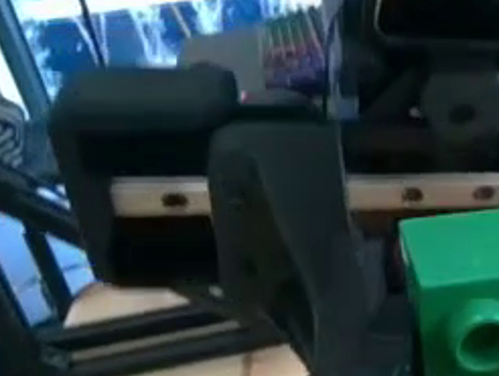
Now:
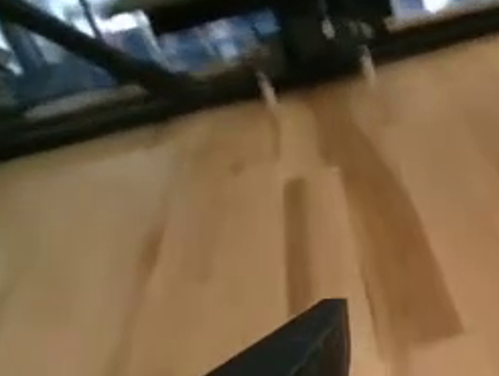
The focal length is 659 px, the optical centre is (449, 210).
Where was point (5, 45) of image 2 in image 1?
[16, 99]
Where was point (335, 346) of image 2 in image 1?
on the gripper
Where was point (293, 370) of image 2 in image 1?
on the gripper
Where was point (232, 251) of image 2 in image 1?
out of view
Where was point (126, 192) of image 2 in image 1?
out of view
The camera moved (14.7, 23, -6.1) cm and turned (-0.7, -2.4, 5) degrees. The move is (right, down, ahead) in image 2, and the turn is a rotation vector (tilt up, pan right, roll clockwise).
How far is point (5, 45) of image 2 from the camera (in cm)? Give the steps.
Same point in image 1: (16, 99)
Lens distortion: too large to triangulate
Depth by eye ≈ 174.2 cm
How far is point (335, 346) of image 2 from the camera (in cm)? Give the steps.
Same point in image 1: it moves with the camera, so can't triangulate
Depth by eye ≈ 9.4 cm
